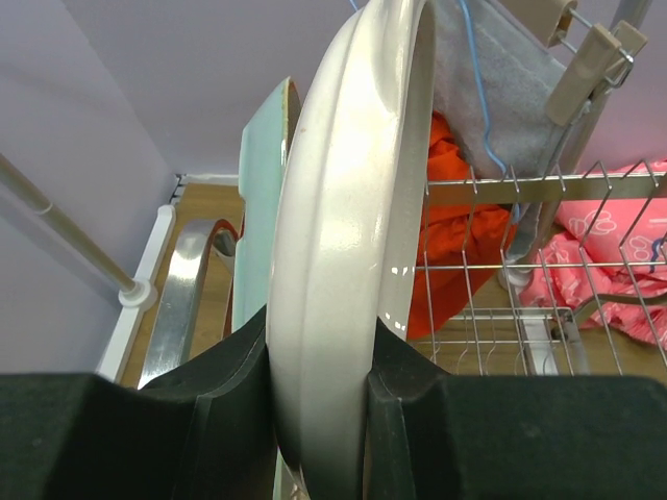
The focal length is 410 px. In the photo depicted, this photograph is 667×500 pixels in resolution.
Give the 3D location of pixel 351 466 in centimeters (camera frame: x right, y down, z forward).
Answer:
(0.3, 4.4, 8.5)

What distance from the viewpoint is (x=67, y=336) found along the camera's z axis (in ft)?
2.06

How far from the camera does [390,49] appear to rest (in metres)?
0.08

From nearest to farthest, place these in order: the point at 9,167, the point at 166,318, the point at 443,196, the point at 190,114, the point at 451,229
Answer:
the point at 166,318 → the point at 443,196 → the point at 451,229 → the point at 9,167 → the point at 190,114

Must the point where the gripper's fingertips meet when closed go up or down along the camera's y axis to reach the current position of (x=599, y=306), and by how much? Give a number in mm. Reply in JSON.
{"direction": "down", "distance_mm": 41}

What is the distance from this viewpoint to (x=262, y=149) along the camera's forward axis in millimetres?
194

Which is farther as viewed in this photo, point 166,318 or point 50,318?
point 50,318

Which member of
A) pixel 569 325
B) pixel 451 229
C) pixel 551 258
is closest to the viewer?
pixel 451 229

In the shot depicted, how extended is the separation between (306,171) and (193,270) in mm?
172

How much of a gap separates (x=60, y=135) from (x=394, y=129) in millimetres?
673

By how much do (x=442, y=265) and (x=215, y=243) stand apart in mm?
227

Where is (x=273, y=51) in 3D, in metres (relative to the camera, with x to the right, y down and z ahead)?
(-0.095, -0.308, 0.613)

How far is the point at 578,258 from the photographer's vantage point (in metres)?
0.61

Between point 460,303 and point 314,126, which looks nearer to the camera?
point 314,126

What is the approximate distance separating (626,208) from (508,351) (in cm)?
28.1

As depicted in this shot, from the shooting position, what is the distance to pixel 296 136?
0.288 feet

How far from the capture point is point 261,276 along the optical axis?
0.18 m

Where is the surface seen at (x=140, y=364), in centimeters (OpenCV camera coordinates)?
(-31.4, 17.4, 64.8)

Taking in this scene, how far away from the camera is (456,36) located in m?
0.33

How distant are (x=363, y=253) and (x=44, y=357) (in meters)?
0.69

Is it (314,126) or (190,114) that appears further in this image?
(190,114)

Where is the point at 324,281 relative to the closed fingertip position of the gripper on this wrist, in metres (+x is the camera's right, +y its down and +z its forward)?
(0.004, -0.014, -0.071)

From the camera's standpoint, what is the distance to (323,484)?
88 mm

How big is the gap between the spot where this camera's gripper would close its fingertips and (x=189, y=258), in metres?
0.12

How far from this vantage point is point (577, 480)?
0.095 feet

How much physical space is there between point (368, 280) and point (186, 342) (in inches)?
6.56

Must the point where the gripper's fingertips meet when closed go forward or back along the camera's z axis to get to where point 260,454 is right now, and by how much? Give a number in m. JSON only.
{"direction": "back", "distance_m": 0.058}
